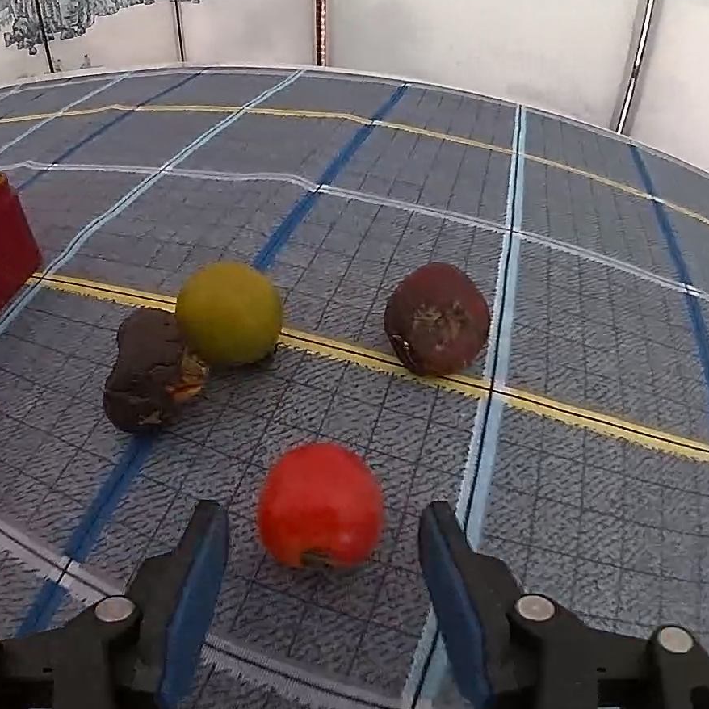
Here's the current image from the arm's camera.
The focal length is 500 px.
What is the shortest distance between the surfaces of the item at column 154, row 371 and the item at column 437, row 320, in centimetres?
5.9 centimetres

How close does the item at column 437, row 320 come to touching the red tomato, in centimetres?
4.9 centimetres

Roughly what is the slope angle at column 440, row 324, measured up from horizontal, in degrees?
44°

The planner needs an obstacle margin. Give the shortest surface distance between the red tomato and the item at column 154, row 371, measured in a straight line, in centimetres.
3.8 centimetres

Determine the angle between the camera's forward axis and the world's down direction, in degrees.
42°

